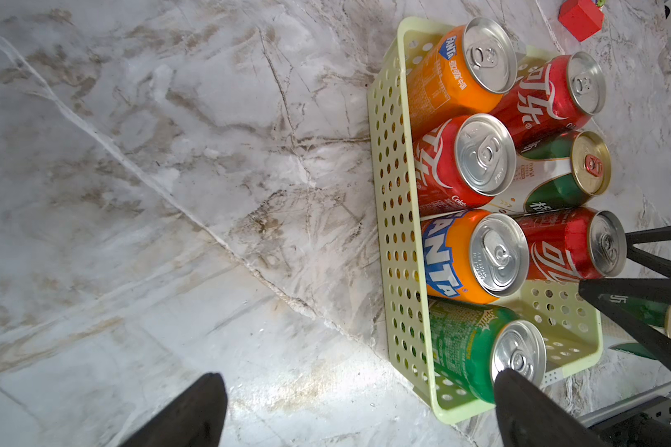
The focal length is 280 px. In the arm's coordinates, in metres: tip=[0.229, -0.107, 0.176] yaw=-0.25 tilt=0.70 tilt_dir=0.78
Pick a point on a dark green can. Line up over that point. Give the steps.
Dark green can: at (483, 340)
Going straight down, the gripper lands at: (284, 310)
Offset right in the image ~ 0.115 m
Offset up in the image ~ -0.010 m
Image right, in the arm's axes = (cos(yaw), sin(yaw)) = (cos(-0.25), sin(-0.25)) = (0.969, -0.247)
Image up, in the arm's axes = (-sin(yaw), cos(yaw)) = (0.247, 0.969)
Move = offset right * image right + offset up * image up = 0.115 * (0.969, -0.247) + (-0.010) * (0.247, 0.969) = (0.109, -0.038) m
Target = tip + move = (0.229, -0.107) + (0.109, -0.038) = (0.338, -0.145) m
Distance to move = sqrt(0.109**2 + (-0.038)**2) = 0.115 m
Lined up before the move (within 0.02 m)? 0.115 >= 0.02, so no
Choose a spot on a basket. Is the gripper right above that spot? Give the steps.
Basket: at (550, 304)
Going straight down, the gripper lands at: (284, 310)
Offset right in the image ~ 0.291 m
Offset up in the image ~ -0.006 m (as if seen from straight overhead; perspective puts the point's pixel above the landing spot)
Image right, in the arm's axes = (cos(yaw), sin(yaw)) = (cos(-0.25), sin(-0.25)) = (0.969, -0.247)
Image up, in the arm's axes = (-sin(yaw), cos(yaw)) = (0.247, 0.969)
Move = offset right * image right + offset up * image up = 0.291 * (0.969, -0.247) + (-0.006) * (0.247, 0.969) = (0.280, -0.078) m
Target = tip + move = (0.229, -0.107) + (0.280, -0.078) = (0.509, -0.185) m
Distance to move = sqrt(0.280**2 + (-0.078)**2) = 0.291 m
Lined up (within 0.02 m)? 0.291 >= 0.02, so no
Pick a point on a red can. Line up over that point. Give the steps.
Red can: at (552, 102)
Going straight down, the gripper lands at: (284, 310)
Offset right in the image ~ 0.210 m
Offset up in the image ~ 0.170 m
Image right, in the arm's axes = (cos(yaw), sin(yaw)) = (cos(-0.25), sin(-0.25)) = (0.969, -0.247)
Image up, in the arm's axes = (-sin(yaw), cos(yaw)) = (0.247, 0.969)
Move = offset right * image right + offset up * image up = 0.210 * (0.969, -0.247) + 0.170 * (0.247, 0.969) = (0.245, 0.113) m
Target = tip + move = (0.229, -0.107) + (0.245, 0.113) = (0.474, 0.006) m
Distance to move = sqrt(0.245**2 + 0.113**2) = 0.270 m
Lined up before the move (within 0.02 m)? 0.270 >= 0.02, so no
